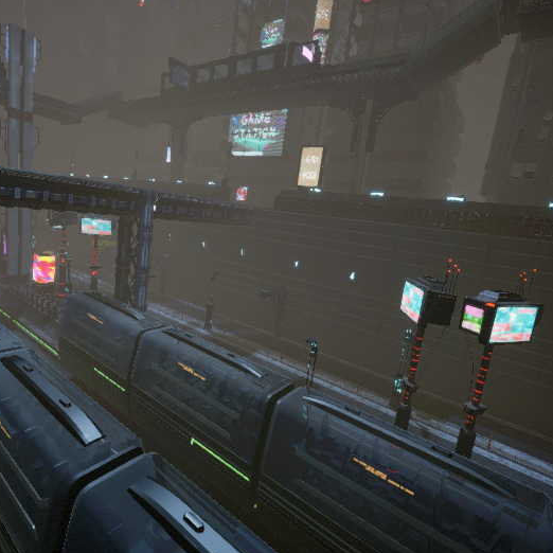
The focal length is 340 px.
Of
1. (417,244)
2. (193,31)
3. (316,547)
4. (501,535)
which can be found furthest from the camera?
(193,31)

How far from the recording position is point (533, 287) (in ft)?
73.3

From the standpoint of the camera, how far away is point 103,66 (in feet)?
221

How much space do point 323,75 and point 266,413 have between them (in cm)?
2858

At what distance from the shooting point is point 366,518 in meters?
12.3

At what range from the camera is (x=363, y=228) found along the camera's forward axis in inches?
1100

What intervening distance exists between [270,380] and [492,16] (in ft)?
95.0

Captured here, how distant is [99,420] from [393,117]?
37.8 m

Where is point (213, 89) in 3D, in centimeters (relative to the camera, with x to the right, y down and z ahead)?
(-706, -2073, 3668)

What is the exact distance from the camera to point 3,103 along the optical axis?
3602 cm

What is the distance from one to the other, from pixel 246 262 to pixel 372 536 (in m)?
26.4

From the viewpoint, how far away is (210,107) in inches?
1557

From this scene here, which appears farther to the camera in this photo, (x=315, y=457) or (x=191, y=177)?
(x=191, y=177)

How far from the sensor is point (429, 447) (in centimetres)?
1060

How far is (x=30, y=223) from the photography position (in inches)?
1464

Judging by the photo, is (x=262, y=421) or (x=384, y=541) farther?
(x=262, y=421)

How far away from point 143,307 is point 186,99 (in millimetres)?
27535

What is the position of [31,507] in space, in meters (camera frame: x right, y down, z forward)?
(-7.25, 6.82, 9.71)

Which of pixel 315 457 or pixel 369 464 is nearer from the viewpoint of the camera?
pixel 369 464

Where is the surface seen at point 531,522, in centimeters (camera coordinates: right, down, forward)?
(1071, 1040, 1532)

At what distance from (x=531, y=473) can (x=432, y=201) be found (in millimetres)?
17380

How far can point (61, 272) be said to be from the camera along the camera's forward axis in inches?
1301

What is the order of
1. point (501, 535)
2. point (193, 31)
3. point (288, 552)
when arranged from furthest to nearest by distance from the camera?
point (193, 31), point (288, 552), point (501, 535)
